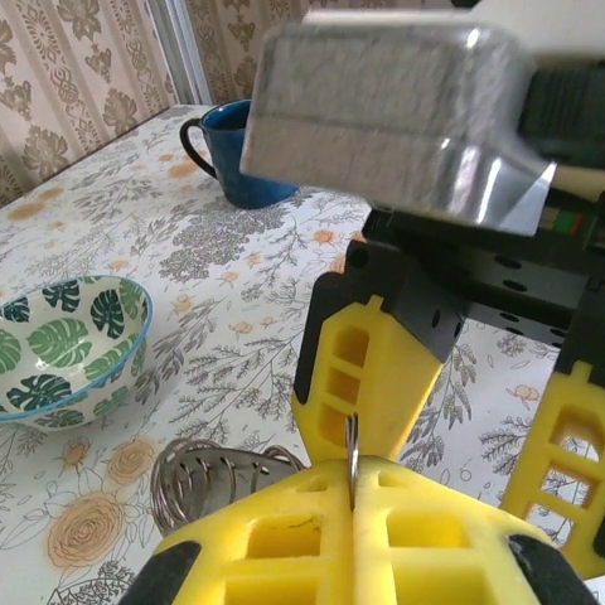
Query: Sideways adjustment for the blue mug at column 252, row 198?
Result: 96 mm to the left
Query: distance gripper fingertips→the green-patterned bowl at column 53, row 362?
Result: 320 mm
Query: How much approach distance remains between the fingertips and the blue mug?
Result: 422 mm
